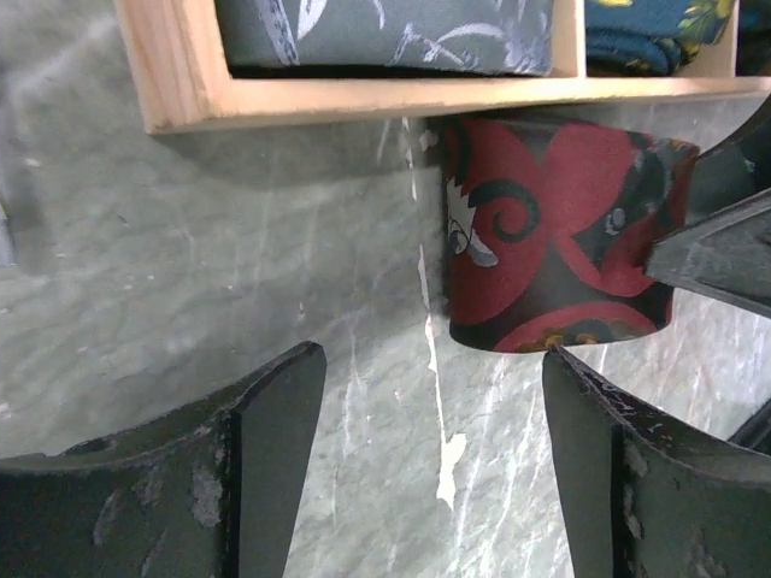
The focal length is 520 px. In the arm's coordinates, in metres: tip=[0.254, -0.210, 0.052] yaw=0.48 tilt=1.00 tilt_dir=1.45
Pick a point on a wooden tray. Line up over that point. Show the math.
Wooden tray: pixel (193, 99)
Going straight down, the gripper lands at: (356, 331)
Offset right in the picture ≈ -0.063 m
Offset up in the picture ≈ 0.059 m
Picture right, in the arm's axes = (cos(yaw), sin(yaw)) = (cos(0.48), sin(0.48)) = (0.887, 0.462)
Picture up, in the arm's axes = (-sin(yaw), cos(yaw)) = (-0.462, 0.887)
Move = offset right * picture right + offset up * picture up = -0.063 * (0.887, 0.462) + 0.059 * (-0.462, 0.887) = (-0.083, 0.023) m
New position = tip + move = (0.254, -0.210) + (-0.083, 0.023) = (0.171, -0.187) m
Length of the move = sqrt((-0.083)^2 + 0.023^2) = 0.086 m
Lined up already (within 0.02 m)? 0.086 >= 0.02, so no
